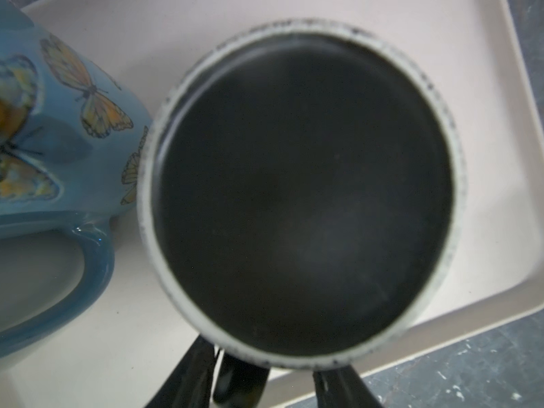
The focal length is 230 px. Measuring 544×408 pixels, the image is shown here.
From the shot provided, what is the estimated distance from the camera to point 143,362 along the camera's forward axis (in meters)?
0.156

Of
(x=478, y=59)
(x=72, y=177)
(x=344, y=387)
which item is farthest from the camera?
(x=478, y=59)

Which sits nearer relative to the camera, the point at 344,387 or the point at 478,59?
the point at 344,387

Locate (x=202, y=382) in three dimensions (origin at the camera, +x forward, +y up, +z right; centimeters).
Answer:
(7.1, -5.3, -2.2)

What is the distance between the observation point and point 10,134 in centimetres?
6.2

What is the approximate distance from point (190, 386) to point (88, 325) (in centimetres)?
14.3

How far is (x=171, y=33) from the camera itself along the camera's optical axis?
0.473 feet

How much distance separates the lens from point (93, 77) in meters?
0.099

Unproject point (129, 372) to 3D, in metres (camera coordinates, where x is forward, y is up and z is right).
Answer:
(0.156, -0.112, -0.101)

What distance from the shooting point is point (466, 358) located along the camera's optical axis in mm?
162

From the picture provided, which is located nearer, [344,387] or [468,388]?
[344,387]

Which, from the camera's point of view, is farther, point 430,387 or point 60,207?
point 430,387

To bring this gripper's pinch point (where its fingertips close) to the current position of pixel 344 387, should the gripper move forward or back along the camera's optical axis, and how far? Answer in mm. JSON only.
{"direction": "back", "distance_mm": 31}

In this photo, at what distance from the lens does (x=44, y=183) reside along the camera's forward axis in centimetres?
7.6

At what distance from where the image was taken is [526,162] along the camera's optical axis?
149mm

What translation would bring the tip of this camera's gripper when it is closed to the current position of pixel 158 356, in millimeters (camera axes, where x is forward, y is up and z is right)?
(63, -48, -76)

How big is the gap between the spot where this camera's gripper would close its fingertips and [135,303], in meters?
0.110

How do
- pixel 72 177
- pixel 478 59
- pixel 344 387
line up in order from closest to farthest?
pixel 344 387 → pixel 72 177 → pixel 478 59

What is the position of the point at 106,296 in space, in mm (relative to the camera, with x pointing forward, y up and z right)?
(153, -60, -115)

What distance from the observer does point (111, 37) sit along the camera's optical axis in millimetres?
143

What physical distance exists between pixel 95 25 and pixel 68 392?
23.5cm

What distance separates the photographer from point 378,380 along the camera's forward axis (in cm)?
16.2

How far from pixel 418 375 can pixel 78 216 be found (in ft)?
0.752

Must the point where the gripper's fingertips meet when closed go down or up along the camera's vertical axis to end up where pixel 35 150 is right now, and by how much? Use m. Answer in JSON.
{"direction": "up", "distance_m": 0.068}

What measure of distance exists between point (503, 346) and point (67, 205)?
0.271 meters

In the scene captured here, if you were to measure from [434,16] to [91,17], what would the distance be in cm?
21.4

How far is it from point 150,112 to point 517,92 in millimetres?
229
